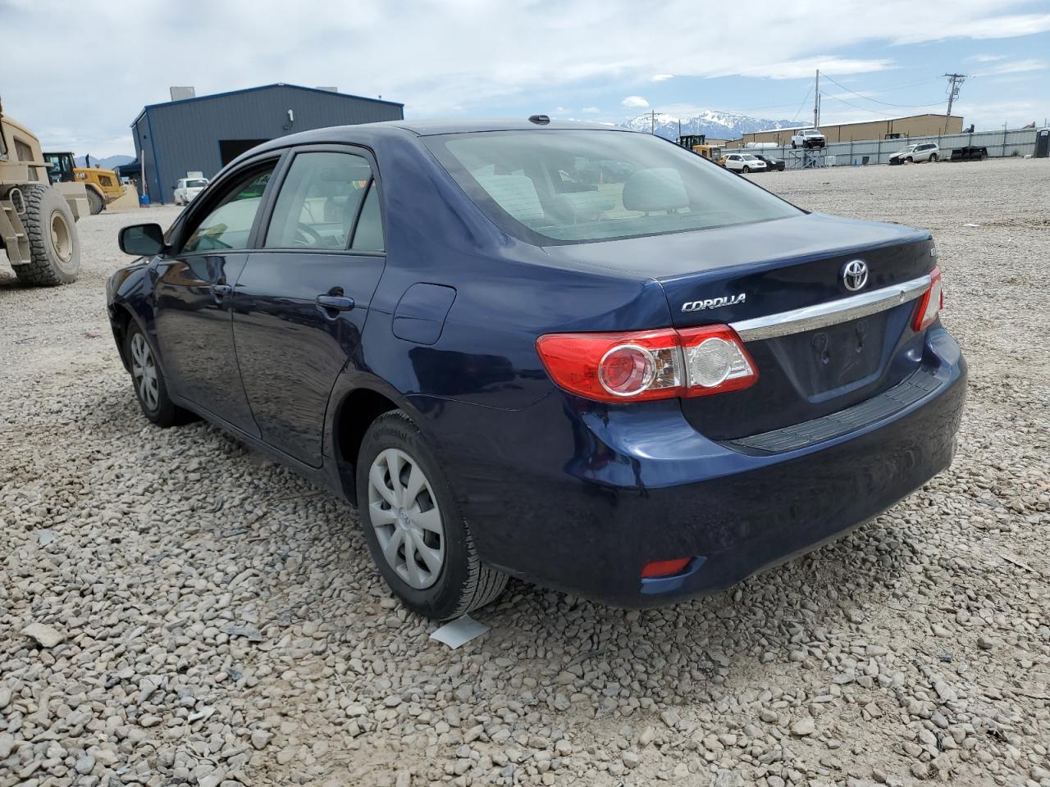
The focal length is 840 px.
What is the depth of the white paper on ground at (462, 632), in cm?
274.2
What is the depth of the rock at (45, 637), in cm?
281.4
